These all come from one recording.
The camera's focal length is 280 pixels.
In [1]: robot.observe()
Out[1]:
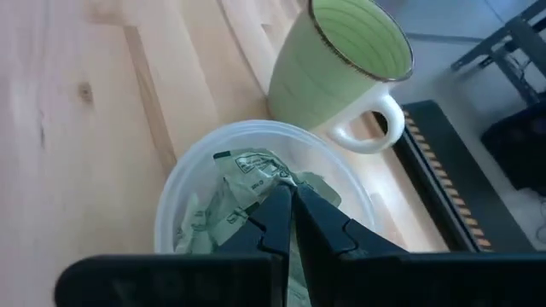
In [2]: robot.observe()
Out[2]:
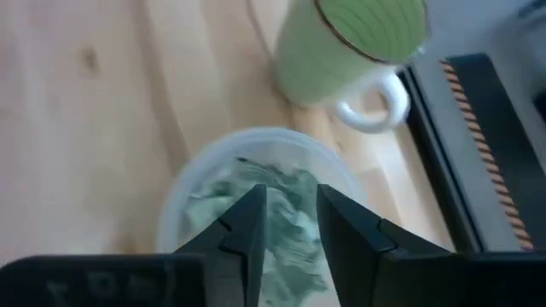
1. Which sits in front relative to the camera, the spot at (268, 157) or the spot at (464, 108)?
That would be the spot at (268, 157).
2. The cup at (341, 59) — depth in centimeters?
The camera is 16.2 cm from the cup at (341, 59).
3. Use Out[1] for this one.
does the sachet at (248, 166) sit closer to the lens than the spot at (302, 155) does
Yes.
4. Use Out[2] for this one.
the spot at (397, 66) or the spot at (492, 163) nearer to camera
The spot at (397, 66) is the nearer one.
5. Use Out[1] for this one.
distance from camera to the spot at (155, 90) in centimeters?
Estimated at 22.1 cm.
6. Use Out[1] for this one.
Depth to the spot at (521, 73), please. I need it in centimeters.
232.9 cm or so.
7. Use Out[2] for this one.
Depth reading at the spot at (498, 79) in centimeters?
The camera is 182.9 cm from the spot at (498, 79).
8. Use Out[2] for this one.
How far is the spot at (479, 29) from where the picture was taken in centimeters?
I'd estimate 191.8 cm.
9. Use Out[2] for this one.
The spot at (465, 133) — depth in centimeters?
Looks like 159.2 cm.
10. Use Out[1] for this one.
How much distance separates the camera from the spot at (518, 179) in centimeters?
The camera is 202.8 cm from the spot at (518, 179).
